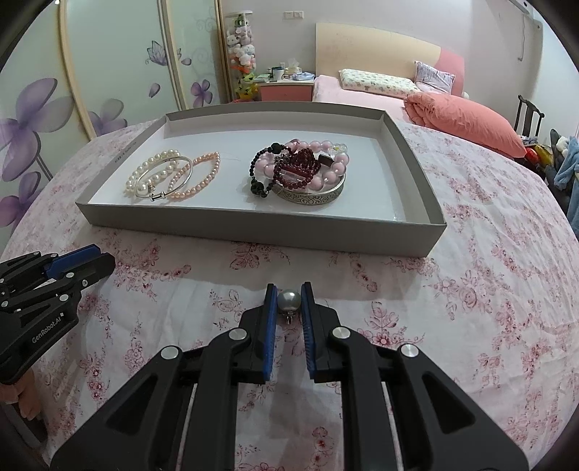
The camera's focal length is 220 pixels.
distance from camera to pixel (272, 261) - 0.14 m
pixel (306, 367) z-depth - 0.10 m
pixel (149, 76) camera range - 0.87 m
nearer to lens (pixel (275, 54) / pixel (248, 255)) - pixel (248, 255)
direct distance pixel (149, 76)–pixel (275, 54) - 1.23 m
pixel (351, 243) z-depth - 0.14 m
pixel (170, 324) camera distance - 0.12 m
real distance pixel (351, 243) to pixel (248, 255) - 0.07 m
